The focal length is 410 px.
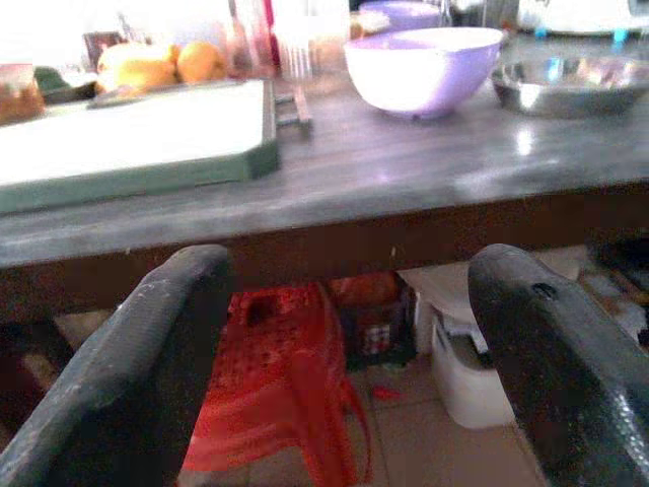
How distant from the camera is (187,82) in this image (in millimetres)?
558

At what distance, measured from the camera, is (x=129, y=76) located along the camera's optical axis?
54.8 centimetres

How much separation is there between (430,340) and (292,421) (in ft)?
1.686

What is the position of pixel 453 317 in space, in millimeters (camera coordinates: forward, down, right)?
(805, 144, 245)

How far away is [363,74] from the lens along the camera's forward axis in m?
0.368

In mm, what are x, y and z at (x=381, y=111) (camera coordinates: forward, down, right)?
(418, -135, 54)

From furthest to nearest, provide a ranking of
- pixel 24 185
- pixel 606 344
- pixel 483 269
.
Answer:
1. pixel 24 185
2. pixel 483 269
3. pixel 606 344

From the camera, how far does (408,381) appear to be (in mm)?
995

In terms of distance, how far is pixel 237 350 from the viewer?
1.694ft

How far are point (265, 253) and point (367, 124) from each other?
173mm

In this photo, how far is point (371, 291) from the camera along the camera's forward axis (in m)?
0.941

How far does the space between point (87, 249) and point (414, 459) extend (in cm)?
80.6

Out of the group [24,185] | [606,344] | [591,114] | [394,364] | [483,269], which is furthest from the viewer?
[394,364]

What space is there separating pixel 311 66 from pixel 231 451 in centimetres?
48.4

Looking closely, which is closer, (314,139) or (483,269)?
(483,269)

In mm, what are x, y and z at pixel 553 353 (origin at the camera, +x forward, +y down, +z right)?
(67, 18, 37)

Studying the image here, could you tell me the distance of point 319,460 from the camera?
1.858 feet

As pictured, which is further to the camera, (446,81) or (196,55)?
(196,55)

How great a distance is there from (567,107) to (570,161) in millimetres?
85

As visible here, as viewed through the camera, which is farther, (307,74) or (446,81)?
(307,74)

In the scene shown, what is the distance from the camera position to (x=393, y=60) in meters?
0.340

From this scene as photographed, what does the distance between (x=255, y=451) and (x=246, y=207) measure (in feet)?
1.215

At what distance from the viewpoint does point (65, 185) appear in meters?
0.288
